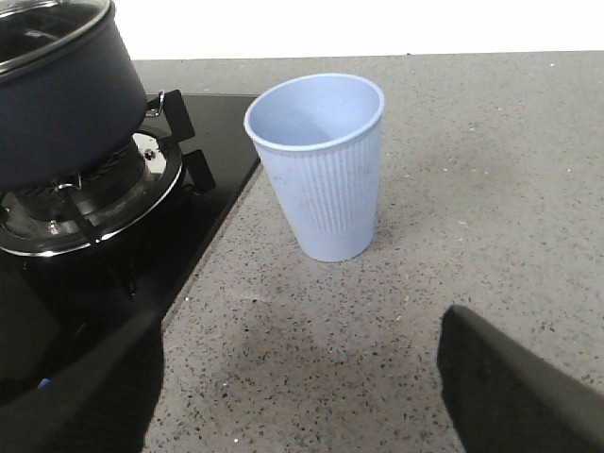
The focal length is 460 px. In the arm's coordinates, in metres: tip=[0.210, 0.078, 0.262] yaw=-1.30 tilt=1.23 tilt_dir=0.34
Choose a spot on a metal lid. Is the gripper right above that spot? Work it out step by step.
Metal lid: at (36, 27)
Going straight down, the gripper lands: below the picture
Error right in the picture ≈ -0.227 m
Error up in the picture ≈ 0.346 m
Picture right, in the arm's axes = (cos(yaw), sin(yaw)) = (cos(-1.30), sin(-1.30)) = (0.267, -0.964)
Picture up, in the arm's axes = (-sin(yaw), cos(yaw)) = (0.964, 0.267)
Move = error right · picture right + error up · picture up = -0.227 · (0.267, -0.964) + 0.346 · (0.964, 0.267) = (0.273, 0.311) m
Goal = tip + move = (0.210, 0.078) + (0.273, 0.311) = (0.483, 0.389) m
Length of the move = √(0.273² + 0.311²) = 0.414 m
Lined up (within 0.02 m)? 0.414 ≥ 0.02, so no
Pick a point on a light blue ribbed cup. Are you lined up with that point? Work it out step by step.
Light blue ribbed cup: at (313, 127)
Going straight down, the gripper lands: below the picture
Error right in the picture ≈ -0.002 m
Error up in the picture ≈ 0.204 m
Picture right, in the arm's axes = (cos(yaw), sin(yaw)) = (cos(-1.30), sin(-1.30)) = (0.267, -0.964)
Picture up, in the arm's axes = (-sin(yaw), cos(yaw)) = (0.964, 0.267)
Move = error right · picture right + error up · picture up = -0.002 · (0.267, -0.964) + 0.204 · (0.964, 0.267) = (0.196, 0.056) m
Goal = tip + move = (0.210, 0.078) + (0.196, 0.056) = (0.406, 0.134) m
Length of the move = √(0.196² + 0.056²) = 0.204 m
Lined up (within 0.02 m)? 0.204 ≥ 0.02, so no
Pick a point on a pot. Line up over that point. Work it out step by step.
Pot: at (74, 99)
Going straight down, the gripper lands: below the picture
Error right in the picture ≈ -0.158 m
Error up in the picture ≈ 0.227 m
Picture right, in the arm's axes = (cos(yaw), sin(yaw)) = (cos(-1.30), sin(-1.30)) = (0.267, -0.964)
Picture up, in the arm's axes = (-sin(yaw), cos(yaw)) = (0.964, 0.267)
Move = error right · picture right + error up · picture up = -0.158 · (0.267, -0.964) + 0.227 · (0.964, 0.267) = (0.177, 0.213) m
Goal = tip + move = (0.210, 0.078) + (0.177, 0.213) = (0.387, 0.291) m
Length of the move = √(0.177² + 0.213²) = 0.277 m
Lined up before the move (within 0.02 m)? 0.277 ≥ 0.02, so no
